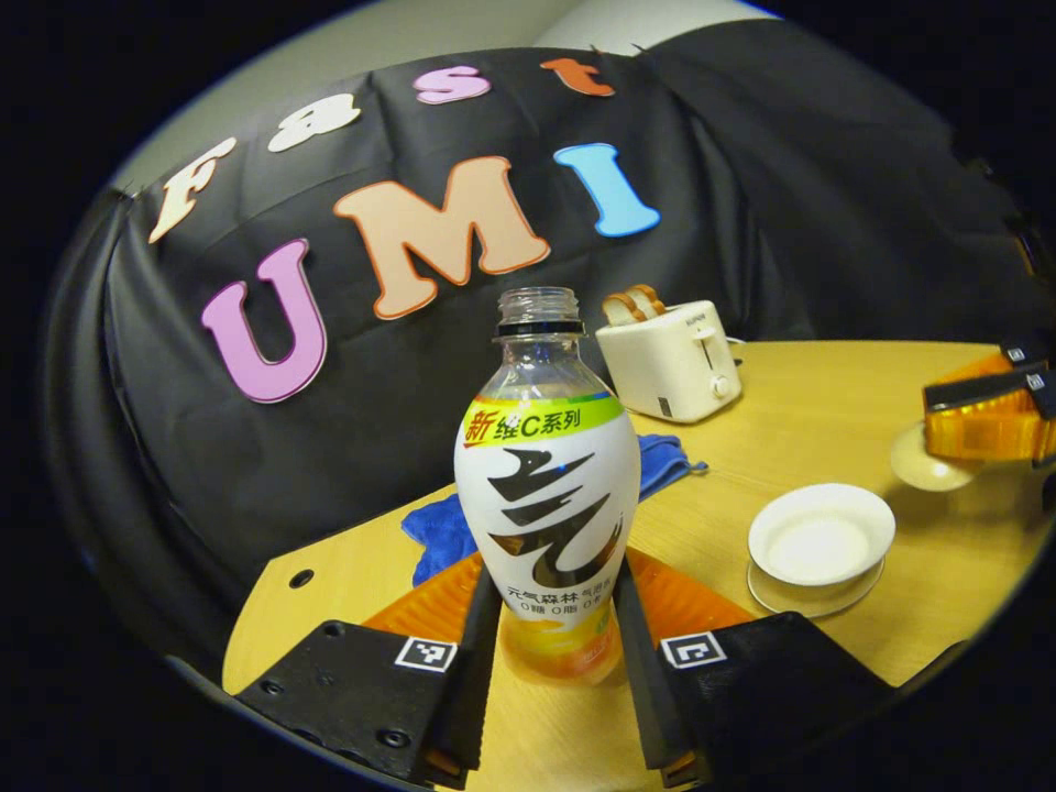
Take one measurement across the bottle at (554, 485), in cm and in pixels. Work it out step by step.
Real size ≈ 4.7 cm
Edges: (457, 485), (638, 485)
Size in pixels = 638 - 457 = 181 px
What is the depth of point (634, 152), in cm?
69.2
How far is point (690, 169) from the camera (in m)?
0.650
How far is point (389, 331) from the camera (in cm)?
58.5
